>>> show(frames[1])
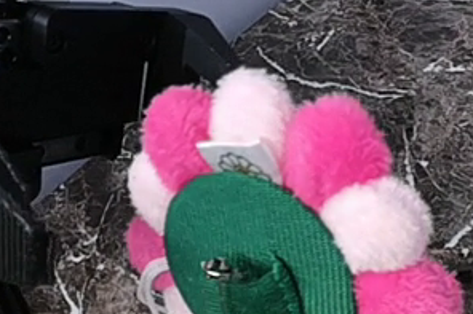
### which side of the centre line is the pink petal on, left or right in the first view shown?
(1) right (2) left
1

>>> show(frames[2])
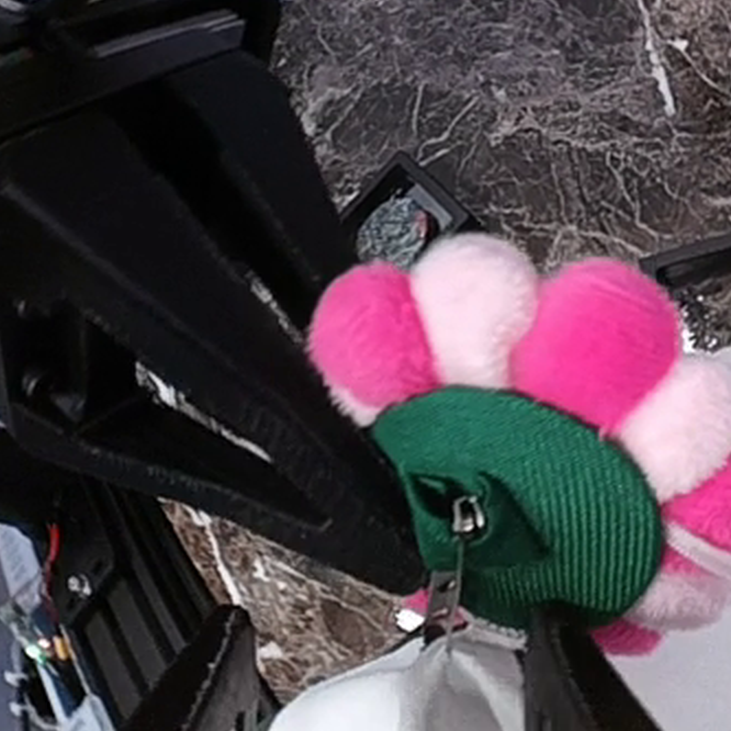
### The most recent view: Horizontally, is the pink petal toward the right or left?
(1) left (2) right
2

